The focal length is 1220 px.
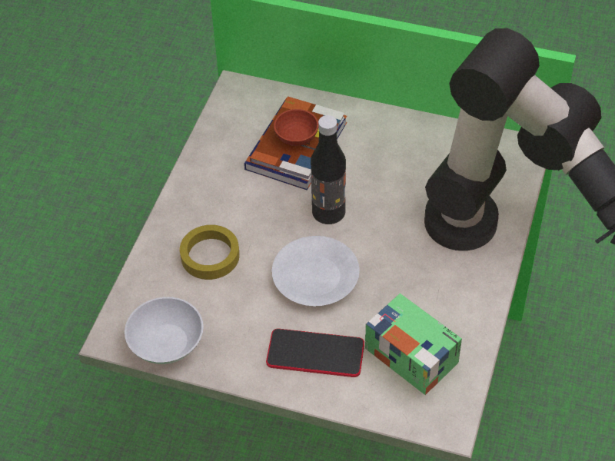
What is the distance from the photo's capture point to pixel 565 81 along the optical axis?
2.173 metres

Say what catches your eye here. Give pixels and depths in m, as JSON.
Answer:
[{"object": "bottle", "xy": [328, 175], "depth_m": 2.068}]

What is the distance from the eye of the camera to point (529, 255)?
2570 mm

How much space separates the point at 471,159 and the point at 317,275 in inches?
13.24

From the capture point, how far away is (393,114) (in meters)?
2.336

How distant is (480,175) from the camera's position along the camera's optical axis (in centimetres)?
200.8

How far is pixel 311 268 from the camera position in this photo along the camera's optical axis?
2106mm

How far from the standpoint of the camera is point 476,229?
2112mm

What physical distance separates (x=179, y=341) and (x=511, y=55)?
27.84 inches

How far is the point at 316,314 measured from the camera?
2.050 metres

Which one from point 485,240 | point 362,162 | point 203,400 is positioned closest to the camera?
point 485,240

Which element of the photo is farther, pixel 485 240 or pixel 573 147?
pixel 485 240

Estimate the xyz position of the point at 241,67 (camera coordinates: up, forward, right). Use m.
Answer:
(0.321, 2.400, -0.130)

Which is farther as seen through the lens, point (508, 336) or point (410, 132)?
point (508, 336)

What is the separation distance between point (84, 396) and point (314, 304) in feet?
2.719

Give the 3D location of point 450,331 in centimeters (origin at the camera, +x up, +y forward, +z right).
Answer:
(-16.0, 193.6, 22.6)

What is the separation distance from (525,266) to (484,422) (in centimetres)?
34.4

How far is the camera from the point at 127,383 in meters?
2.676
